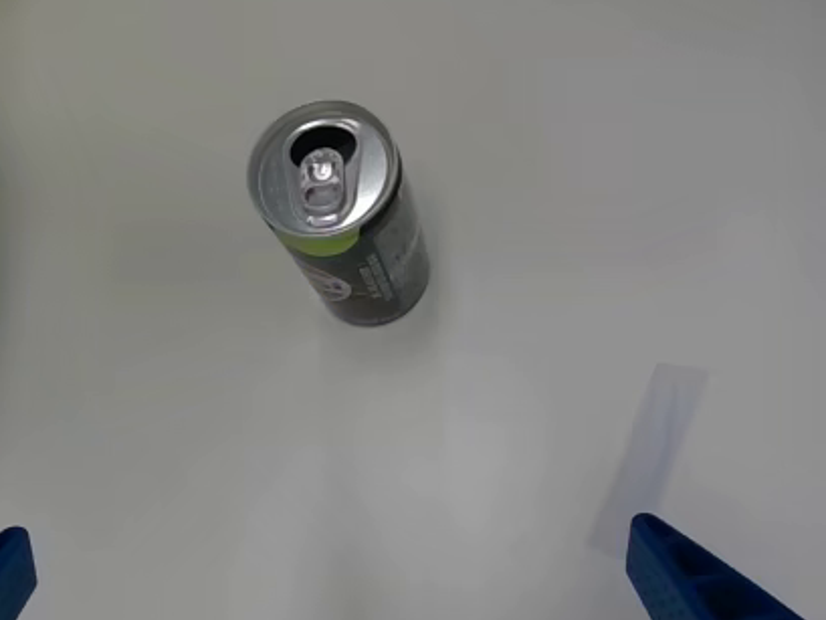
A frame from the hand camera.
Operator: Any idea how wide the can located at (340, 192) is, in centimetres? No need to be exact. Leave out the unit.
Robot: 5
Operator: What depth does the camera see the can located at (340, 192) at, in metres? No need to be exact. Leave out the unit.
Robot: 0.27
